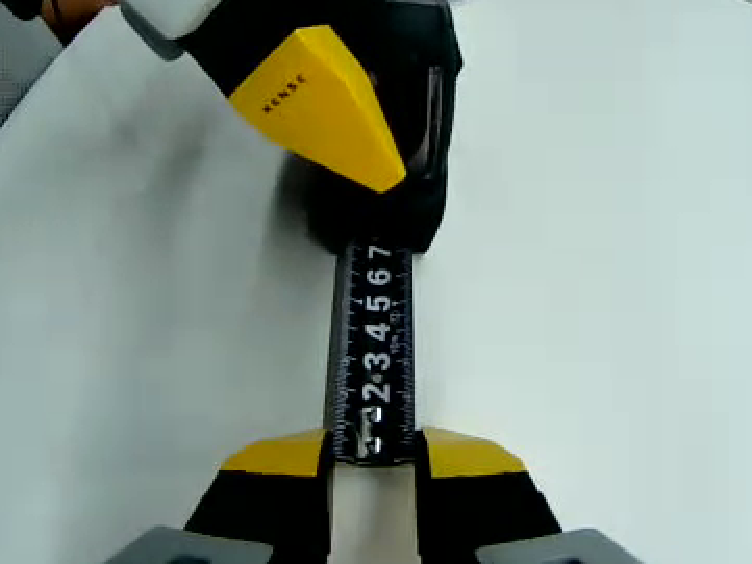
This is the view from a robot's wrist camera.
Operator: To grasp the tape measure, what opening width is needed, in m? Tell me briefly.
Robot: Around 0.025 meters, I'd say.
Operator: What depth would a depth sensor at the camera report for the tape measure, in m? Tell me briefly.
Robot: The camera is 0.126 meters from the tape measure.
